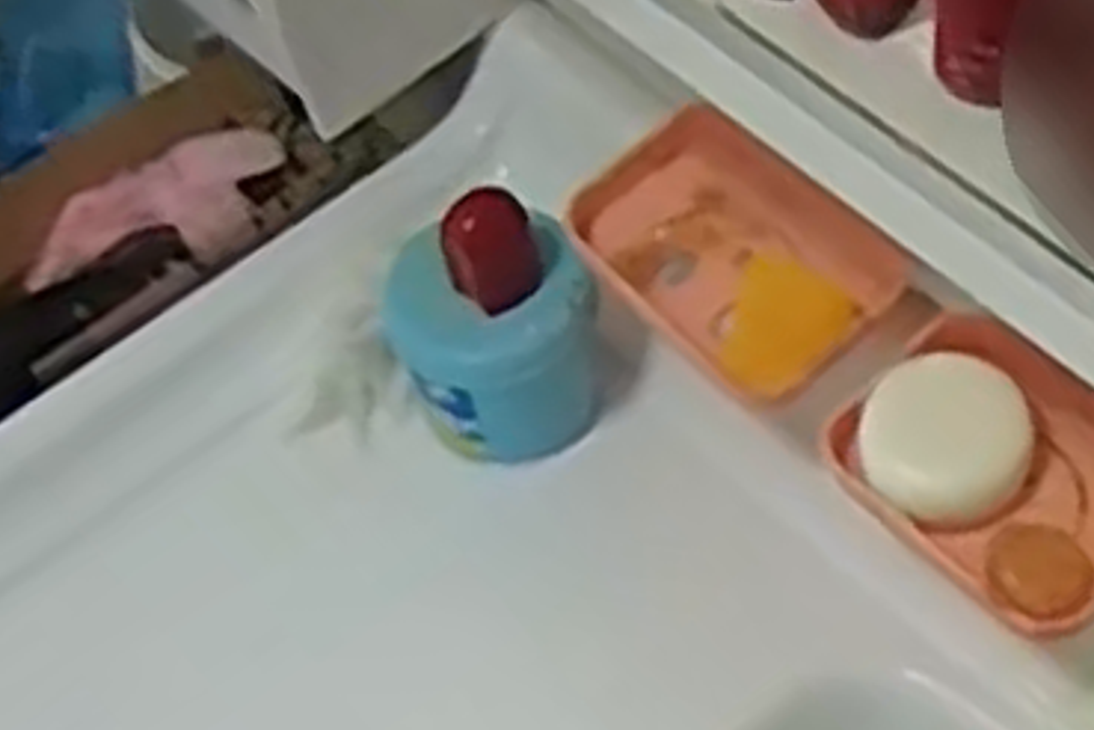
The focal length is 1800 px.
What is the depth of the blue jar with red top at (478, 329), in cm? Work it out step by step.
Edges: (495, 189), (495, 466)
Actual size ≈ 11.6 cm
Size in pixels = 466 - 189 = 277 px
Depth = focal length * actual size / size in pixels = 1800 * 11.6 / 277 = 75.4 cm
